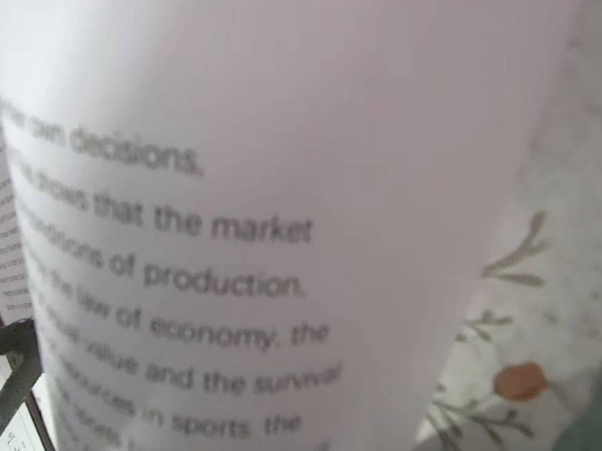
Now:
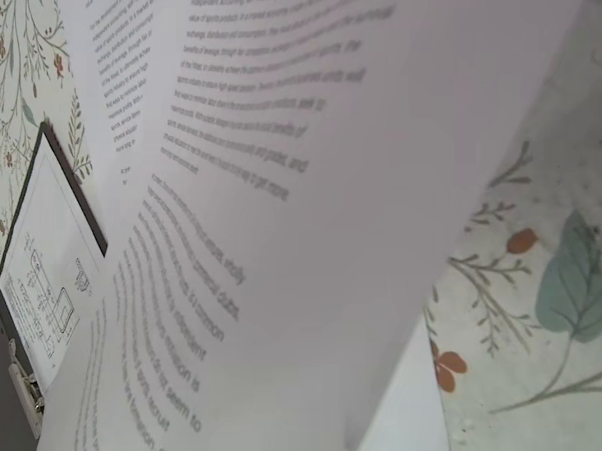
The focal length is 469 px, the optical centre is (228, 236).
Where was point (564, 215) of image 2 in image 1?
[601, 354]
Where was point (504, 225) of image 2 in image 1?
[492, 349]
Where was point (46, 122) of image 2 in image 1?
out of view
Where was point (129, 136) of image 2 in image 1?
out of view
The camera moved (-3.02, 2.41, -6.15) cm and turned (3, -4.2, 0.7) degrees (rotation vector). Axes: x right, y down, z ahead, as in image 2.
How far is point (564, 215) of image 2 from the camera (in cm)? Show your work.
Match in image 1: (601, 354)
Lens distortion: small, but non-square pixels can throw off triangulation
Depth by eye: about 12.4 cm
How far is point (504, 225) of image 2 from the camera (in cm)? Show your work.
Match in image 1: (492, 349)
Lens distortion: small, but non-square pixels can throw off triangulation
Depth by eye: about 13.5 cm
